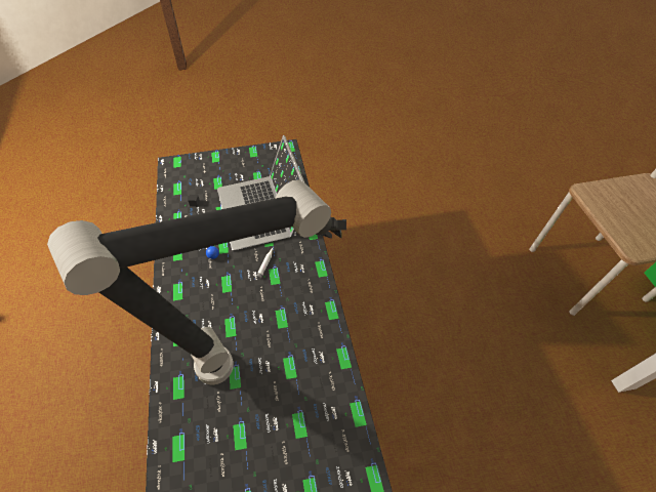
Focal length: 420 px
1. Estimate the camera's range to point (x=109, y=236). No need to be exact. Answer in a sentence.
Seen from the camera, point (x=109, y=236) lies at a depth of 25 in.
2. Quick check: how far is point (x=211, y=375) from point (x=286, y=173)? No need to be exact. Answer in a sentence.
A straight line from point (x=211, y=375) to point (x=286, y=173) would be 28 in long.
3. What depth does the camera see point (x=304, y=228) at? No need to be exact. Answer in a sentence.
In this image, the depth of point (x=304, y=228) is roughly 33 in.
